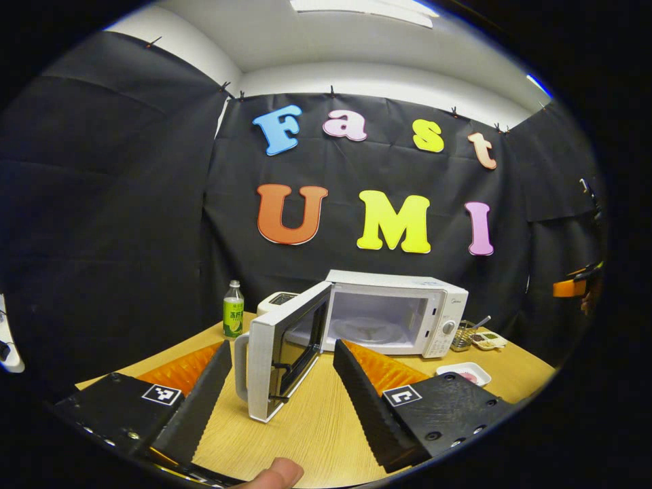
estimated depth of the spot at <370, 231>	37.8 inches
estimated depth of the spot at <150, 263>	25.1 inches
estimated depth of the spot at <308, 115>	38.9 inches
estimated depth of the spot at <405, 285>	22.7 inches
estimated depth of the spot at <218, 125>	37.4 inches
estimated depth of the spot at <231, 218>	36.7 inches
